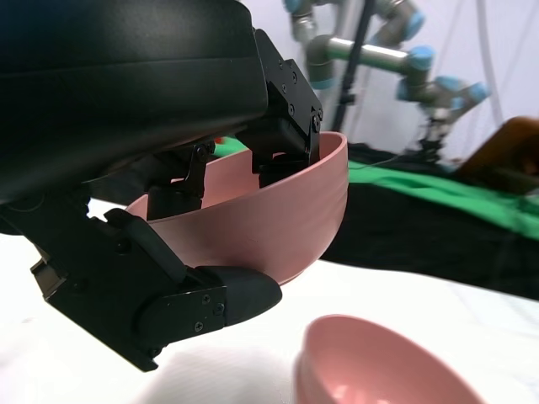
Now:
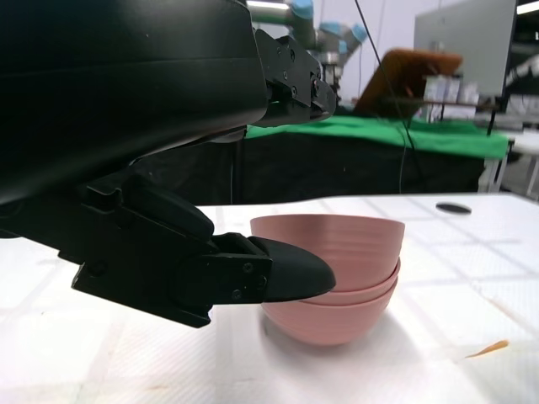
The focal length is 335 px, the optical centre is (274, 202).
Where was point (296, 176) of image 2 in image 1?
[374, 233]
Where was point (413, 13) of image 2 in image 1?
out of view
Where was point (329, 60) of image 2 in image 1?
[438, 115]
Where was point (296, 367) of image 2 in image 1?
out of view
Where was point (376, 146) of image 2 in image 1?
[475, 222]
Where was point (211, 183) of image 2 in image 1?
hidden
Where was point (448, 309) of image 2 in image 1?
out of view
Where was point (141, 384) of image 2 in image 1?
out of view
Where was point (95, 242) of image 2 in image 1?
on the gripper
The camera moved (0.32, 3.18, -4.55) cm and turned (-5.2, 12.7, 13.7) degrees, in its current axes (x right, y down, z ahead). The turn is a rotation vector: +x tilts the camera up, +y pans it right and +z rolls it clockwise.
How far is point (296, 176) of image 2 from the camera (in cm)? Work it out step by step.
In image 1: (374, 233)
Lens distortion: small
With the camera's turn undone = (374, 233) rotated by (5.2, -12.7, -13.7) degrees = (298, 187)
Disparity in y = 187 - 176 = 11 px
Pixels from centre = 187 - 202 = -15 px
Depth = (focal length × move down - pixels from centre × move ahead) / disparity = (335 × 3.18 - (-15) × (-4.55)) / 11 = (1065.3 - 68.25) / 11 = 997.05 / 11 = 90.6 cm
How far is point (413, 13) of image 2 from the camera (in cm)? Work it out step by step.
In image 1: out of view, so can't triangulate
Estimated depth ≈ 207.6 cm
